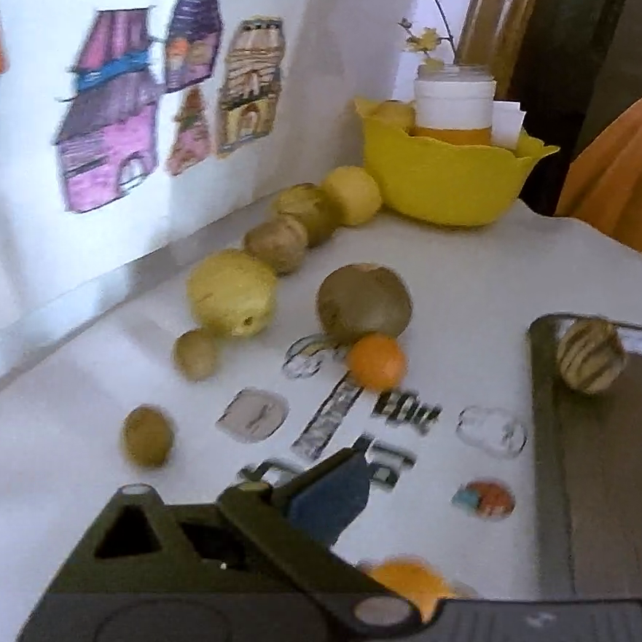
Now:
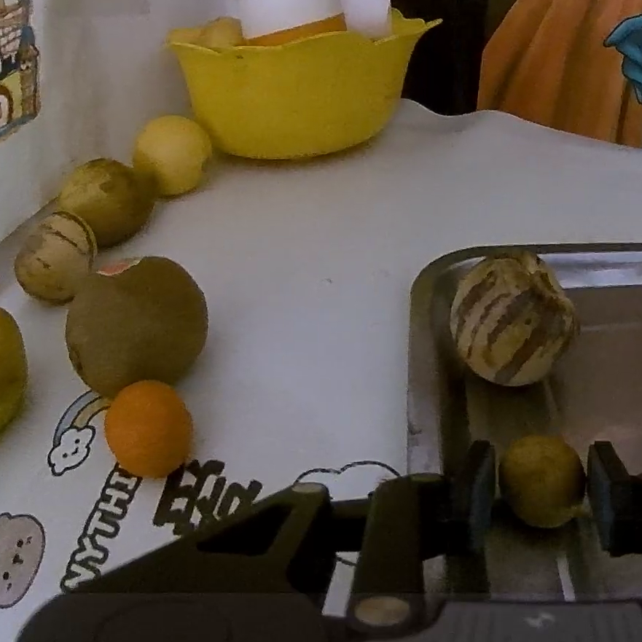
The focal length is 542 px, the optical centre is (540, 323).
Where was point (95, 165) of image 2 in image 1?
[310, 188]
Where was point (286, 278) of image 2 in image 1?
[443, 304]
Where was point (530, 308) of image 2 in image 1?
[608, 349]
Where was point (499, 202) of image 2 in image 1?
[579, 290]
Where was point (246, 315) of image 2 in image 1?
[420, 320]
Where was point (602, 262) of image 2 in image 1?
out of view
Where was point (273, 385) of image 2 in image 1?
[444, 362]
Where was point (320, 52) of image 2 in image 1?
[480, 157]
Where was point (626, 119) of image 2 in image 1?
out of view
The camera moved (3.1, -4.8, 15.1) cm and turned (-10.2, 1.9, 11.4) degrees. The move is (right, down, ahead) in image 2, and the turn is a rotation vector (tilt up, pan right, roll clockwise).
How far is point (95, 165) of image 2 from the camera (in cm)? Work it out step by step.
Same point in image 1: (310, 188)
Lens distortion: too large to triangulate
Depth by eye ≈ 22.5 cm
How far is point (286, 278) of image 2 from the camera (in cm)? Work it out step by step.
Same point in image 1: (443, 304)
Lens distortion: too large to triangulate
Depth by eye ≈ 24.9 cm
